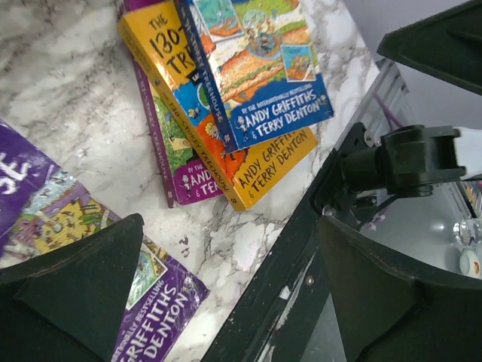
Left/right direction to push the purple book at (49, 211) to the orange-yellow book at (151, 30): right.
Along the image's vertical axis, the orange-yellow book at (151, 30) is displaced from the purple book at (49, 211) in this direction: up.
